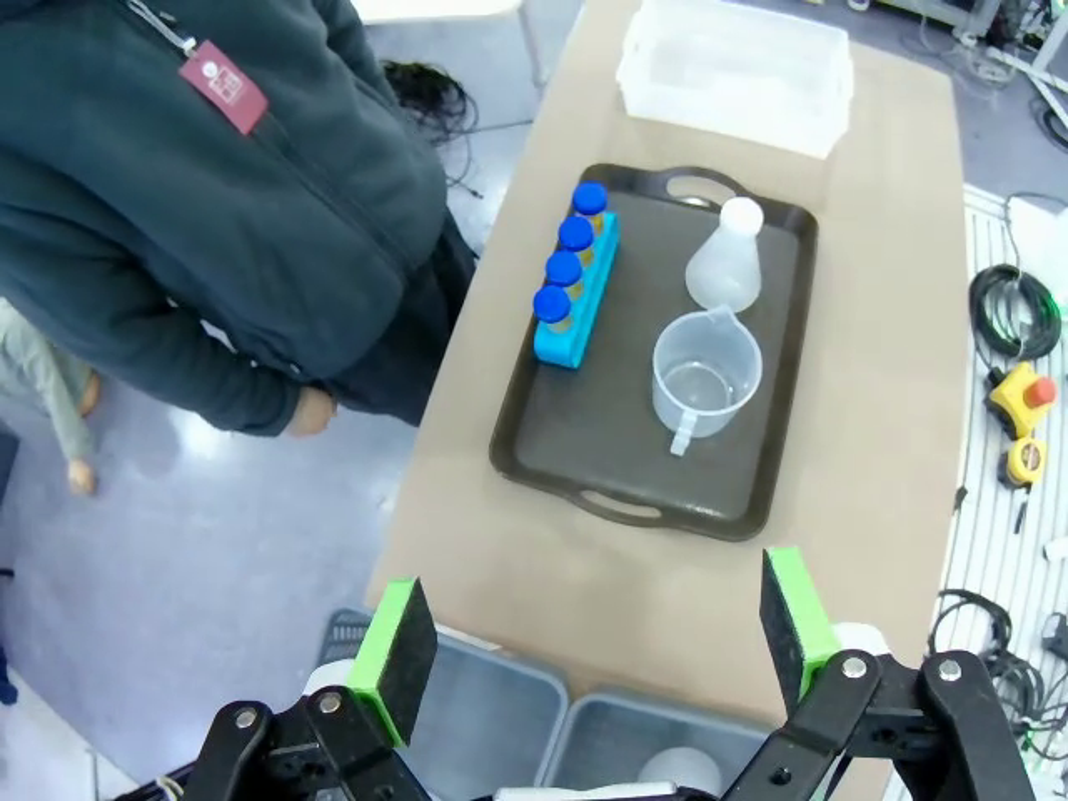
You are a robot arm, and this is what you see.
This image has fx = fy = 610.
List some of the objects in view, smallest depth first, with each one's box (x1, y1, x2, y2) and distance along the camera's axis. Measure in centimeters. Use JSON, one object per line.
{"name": "red name badge", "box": [179, 42, 269, 135], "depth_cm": 39.7}
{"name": "gray plastic bin", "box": [546, 691, 771, 791], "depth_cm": 54.2}
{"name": "gray plastic bin", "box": [322, 611, 569, 801], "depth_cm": 56.2}
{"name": "clear plastic container", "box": [559, 215, 596, 267], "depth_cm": 56.6}
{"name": "clear plastic container", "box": [686, 197, 764, 314], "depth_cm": 56.9}
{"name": "clear plastic container", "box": [572, 182, 607, 235], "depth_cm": 57.2}
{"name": "clear plastic container", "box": [532, 285, 572, 334], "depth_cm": 59.0}
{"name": "clear plastic container", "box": [546, 250, 584, 302], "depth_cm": 59.7}
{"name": "blue tube rack", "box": [534, 212, 621, 369], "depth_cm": 60.2}
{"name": "dark brown serving tray", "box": [491, 164, 818, 541], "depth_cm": 62.8}
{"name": "clear plastic measuring cup", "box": [652, 305, 763, 456], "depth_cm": 63.0}
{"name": "black cable coil", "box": [970, 264, 1061, 360], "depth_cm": 71.3}
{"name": "clear plastic container", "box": [617, 0, 853, 159], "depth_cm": 72.0}

